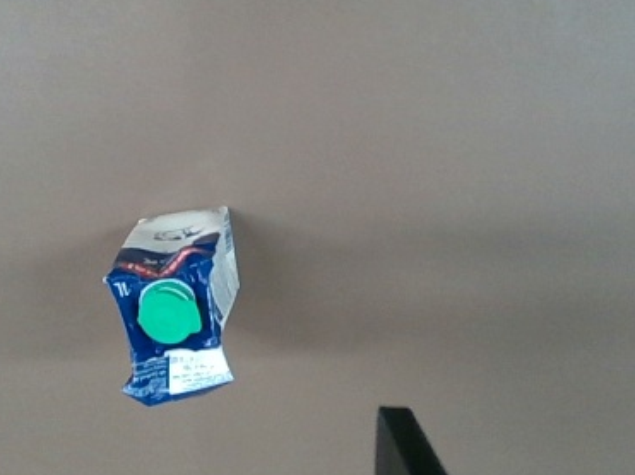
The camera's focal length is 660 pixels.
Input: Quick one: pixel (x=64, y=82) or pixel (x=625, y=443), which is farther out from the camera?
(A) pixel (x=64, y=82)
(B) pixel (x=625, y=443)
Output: B
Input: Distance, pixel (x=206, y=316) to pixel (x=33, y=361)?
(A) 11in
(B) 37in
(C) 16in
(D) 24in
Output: A
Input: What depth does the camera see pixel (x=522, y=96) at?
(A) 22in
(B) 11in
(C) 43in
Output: A
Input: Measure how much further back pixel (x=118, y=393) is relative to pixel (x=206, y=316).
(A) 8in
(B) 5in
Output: A
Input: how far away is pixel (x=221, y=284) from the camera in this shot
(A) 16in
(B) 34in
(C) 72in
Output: A
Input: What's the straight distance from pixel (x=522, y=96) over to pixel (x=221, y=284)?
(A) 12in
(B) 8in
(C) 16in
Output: A
